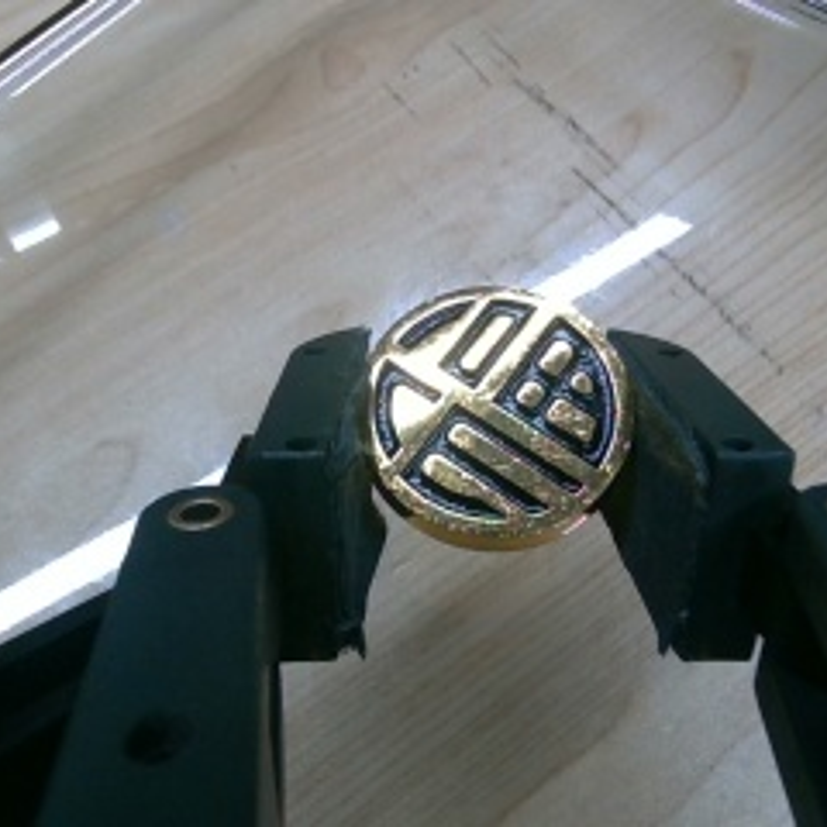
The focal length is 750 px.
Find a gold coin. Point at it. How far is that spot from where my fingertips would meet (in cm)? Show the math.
Where the fingertips would meet: at (467, 381), depth ~ 10.8 cm
Gold coin: at (497, 377), depth ~ 9.6 cm
Ahead = object depth - fingertip depth = 9.6 - 10.8 = -1.2 cm
Right of the fingertips ~ 0.3 cm
Down from the fingertips ~ 0.0 cm
Total distance = sqrt(ahead**2 + right**2 + down**2) = sqrt((-1.2)**2 + 0.3**2 + 0.0**2) = 1.2 cm
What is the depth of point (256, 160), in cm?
17.7
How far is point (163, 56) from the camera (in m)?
0.192
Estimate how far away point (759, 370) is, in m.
0.149
